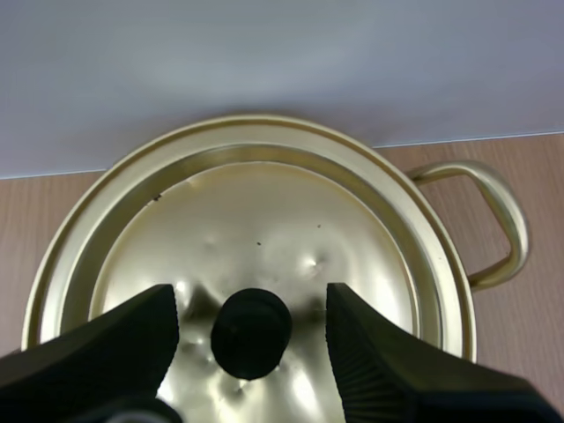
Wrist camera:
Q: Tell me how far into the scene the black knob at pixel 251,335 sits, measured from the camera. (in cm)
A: 11.2 cm.
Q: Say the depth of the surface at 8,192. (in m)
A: 0.215 m.
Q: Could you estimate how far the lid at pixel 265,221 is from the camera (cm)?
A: 14.2 cm.
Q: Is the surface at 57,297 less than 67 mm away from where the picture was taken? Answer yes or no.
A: No.
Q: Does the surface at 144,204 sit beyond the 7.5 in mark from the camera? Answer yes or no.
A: No.
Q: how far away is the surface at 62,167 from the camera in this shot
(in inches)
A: 8.1 in.
